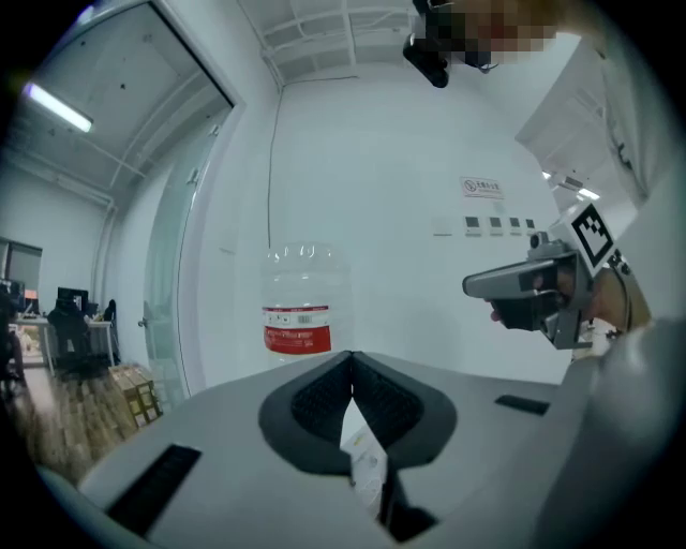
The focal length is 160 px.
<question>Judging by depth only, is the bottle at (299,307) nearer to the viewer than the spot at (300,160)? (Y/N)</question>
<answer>Y</answer>
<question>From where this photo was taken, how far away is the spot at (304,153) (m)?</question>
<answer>roughly 0.774 m</answer>
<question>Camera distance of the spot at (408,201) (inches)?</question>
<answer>roughly 25.9 in</answer>
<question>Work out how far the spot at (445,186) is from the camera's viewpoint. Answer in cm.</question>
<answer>roughly 63.9 cm</answer>
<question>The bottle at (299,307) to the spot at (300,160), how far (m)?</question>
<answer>roughly 0.841 m</answer>
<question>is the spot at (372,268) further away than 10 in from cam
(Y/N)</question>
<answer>Y</answer>
